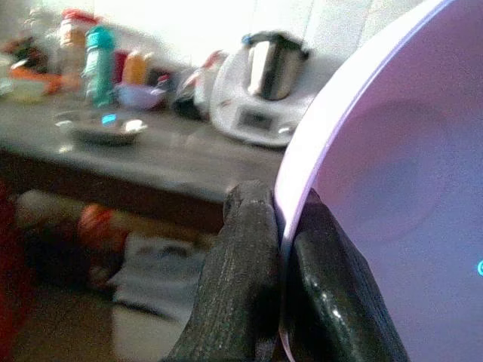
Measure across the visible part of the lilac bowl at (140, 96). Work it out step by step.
True size ≈ 13.7 cm
Edges: (116, 94), (162, 99)
Size in the image = sqrt((162 - 116)^2 + (99 - 94)^2) = 46 px
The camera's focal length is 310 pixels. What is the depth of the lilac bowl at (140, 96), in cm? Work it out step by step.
Distance = focal length * true size / size in the image = 310 * 13.7 / 46 = 92.3 cm
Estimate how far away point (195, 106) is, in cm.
102.1
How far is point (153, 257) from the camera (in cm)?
98.6
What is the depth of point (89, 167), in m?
0.475
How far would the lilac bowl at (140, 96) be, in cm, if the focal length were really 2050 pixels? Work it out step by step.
Distance = focal length * true size / size in the image = 2050 * 13.7 / 46 = 610.5 cm
